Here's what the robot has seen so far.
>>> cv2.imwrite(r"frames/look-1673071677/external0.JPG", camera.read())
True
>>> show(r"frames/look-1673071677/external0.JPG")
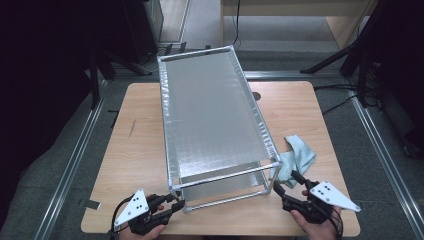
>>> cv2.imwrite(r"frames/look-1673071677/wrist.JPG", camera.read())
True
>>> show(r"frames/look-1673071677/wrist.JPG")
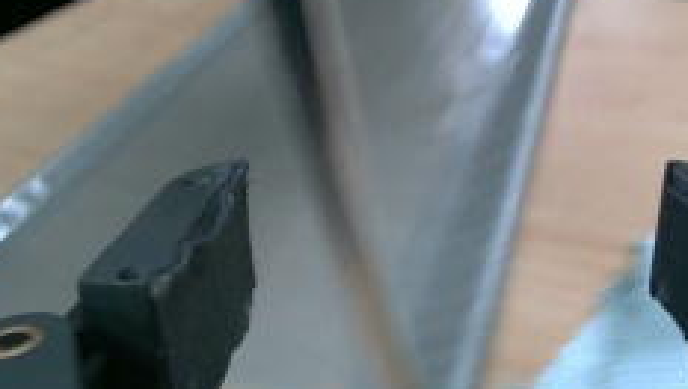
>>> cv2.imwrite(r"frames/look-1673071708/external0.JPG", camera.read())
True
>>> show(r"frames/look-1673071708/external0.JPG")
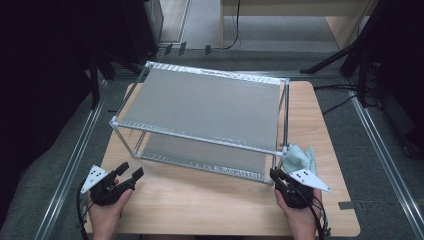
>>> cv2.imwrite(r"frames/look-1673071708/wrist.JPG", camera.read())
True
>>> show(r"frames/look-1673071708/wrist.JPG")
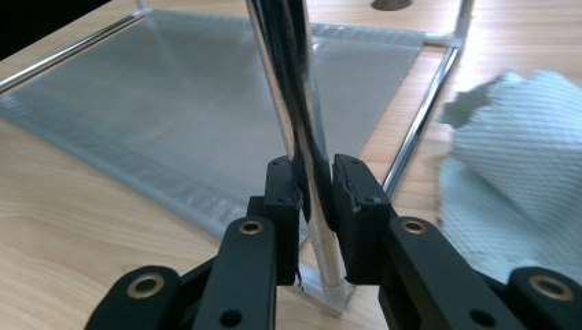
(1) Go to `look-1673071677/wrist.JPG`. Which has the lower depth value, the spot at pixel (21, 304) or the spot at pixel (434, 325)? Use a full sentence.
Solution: Of the spot at pixel (21, 304) and the spot at pixel (434, 325), the lower depth value goes to the spot at pixel (434, 325).
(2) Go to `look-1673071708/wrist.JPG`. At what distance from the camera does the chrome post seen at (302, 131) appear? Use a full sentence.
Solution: Relative to the camera, the chrome post seen at (302, 131) sits at a depth of 7.7 cm.
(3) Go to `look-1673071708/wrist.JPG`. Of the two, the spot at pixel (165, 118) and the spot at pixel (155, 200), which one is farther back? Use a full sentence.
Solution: Checking the spot at pixel (165, 118) against the spot at pixel (155, 200), the farther from the camera turns out to be the spot at pixel (165, 118).
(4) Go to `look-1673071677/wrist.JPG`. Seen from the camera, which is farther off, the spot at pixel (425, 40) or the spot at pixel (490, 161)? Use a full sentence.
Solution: Of the two, the spot at pixel (425, 40) and the spot at pixel (490, 161), the farther is the spot at pixel (425, 40).
